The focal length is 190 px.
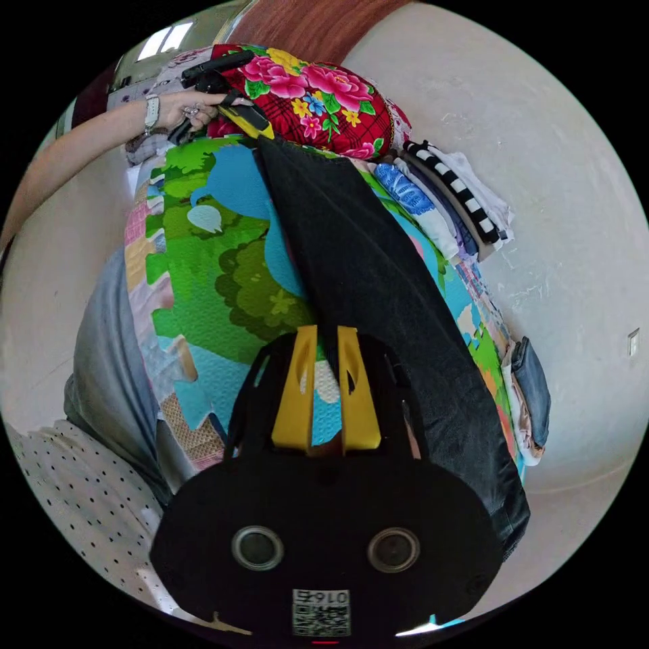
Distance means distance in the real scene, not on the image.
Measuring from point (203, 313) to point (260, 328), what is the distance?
0.064 metres

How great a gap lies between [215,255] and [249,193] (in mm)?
150

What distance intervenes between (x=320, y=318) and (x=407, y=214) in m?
0.543

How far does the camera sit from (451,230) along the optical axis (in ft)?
1.571

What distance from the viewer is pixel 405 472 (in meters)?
0.044

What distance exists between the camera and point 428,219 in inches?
18.83

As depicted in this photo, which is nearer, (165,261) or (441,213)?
(165,261)

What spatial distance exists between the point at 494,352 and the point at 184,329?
2.567 feet

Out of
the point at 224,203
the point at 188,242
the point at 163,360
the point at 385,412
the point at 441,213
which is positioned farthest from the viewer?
the point at 441,213

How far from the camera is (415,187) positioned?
0.470 m

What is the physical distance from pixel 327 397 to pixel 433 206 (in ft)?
2.077

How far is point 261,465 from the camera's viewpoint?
0.152 ft

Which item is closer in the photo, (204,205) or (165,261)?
(165,261)

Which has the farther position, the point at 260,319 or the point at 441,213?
the point at 441,213

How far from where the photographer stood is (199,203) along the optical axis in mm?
208

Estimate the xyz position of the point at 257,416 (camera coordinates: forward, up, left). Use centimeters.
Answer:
(6.5, -3.3, 2.6)

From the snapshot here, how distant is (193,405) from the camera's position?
14.3 centimetres

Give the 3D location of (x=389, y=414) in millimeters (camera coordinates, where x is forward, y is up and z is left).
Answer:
(67, -33, -24)

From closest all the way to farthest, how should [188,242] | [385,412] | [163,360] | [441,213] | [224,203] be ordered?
[385,412]
[163,360]
[188,242]
[224,203]
[441,213]

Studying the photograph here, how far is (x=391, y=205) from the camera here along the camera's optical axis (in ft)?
1.612

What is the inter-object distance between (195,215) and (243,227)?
7.6 centimetres

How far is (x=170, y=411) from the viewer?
13.7 centimetres

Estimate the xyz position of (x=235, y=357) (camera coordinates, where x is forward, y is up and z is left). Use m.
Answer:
(0.173, -0.027, 0.090)
